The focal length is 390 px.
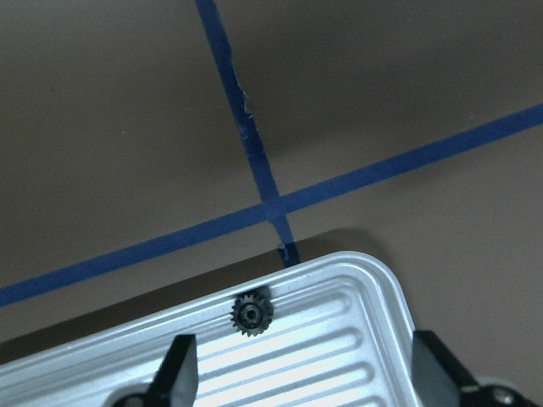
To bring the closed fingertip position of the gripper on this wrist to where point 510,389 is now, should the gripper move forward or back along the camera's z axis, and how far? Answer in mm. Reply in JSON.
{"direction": "back", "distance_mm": 56}

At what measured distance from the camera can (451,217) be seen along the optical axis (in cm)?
21.0

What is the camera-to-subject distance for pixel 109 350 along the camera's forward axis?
8.48 inches

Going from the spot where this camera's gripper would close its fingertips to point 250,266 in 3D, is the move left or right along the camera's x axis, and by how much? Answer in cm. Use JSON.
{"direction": "left", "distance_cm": 2.4}

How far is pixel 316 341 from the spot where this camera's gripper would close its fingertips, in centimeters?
5.6

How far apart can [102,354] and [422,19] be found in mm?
248

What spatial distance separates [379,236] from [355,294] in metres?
0.03

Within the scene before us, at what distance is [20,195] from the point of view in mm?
215

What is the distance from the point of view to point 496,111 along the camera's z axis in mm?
207

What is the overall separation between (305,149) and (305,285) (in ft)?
0.24

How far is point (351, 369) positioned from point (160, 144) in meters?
0.16

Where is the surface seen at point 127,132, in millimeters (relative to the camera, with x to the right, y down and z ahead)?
(-78, -38, 212)

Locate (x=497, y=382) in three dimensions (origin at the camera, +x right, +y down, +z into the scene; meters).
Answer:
(0.121, 0.097, 0.211)

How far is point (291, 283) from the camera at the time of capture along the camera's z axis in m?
0.21

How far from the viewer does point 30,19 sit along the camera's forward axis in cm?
21.1

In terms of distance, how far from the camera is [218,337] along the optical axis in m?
0.21

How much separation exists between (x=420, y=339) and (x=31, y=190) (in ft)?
0.68

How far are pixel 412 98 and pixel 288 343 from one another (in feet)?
0.48

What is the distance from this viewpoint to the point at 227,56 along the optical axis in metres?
0.21

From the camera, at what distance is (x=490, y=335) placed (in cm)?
21.2

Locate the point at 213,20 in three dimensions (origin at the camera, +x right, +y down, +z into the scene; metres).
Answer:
(-0.032, -0.097, 0.209)

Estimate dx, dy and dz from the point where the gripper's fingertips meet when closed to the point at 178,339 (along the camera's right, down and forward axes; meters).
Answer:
(-0.046, -0.009, -0.018)
